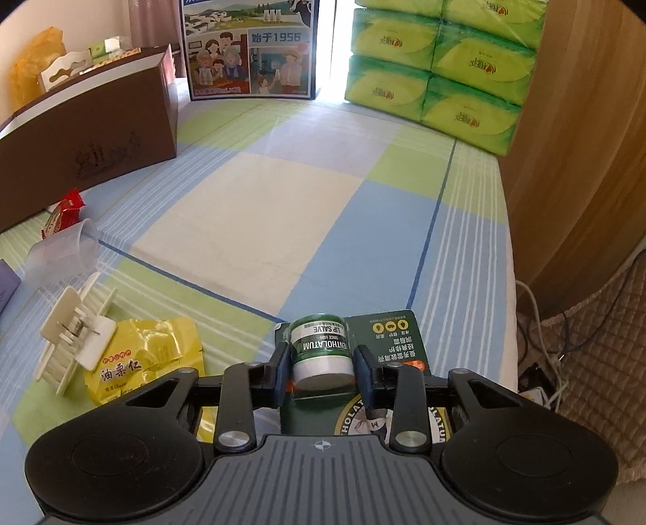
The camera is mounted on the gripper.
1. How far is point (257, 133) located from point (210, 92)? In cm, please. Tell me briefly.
Looks like 19.5 centimeters.
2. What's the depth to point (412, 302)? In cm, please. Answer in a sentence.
The depth is 19.9 centimeters.
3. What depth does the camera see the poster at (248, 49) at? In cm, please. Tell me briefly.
Roughly 35.7 centimeters.
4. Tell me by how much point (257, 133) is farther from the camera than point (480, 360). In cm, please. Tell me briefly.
by 17.1 centimeters
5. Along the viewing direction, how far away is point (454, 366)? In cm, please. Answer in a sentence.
Its depth is about 17.1 centimeters.
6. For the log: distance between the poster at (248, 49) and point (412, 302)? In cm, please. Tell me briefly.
Estimated: 44.0 centimeters.
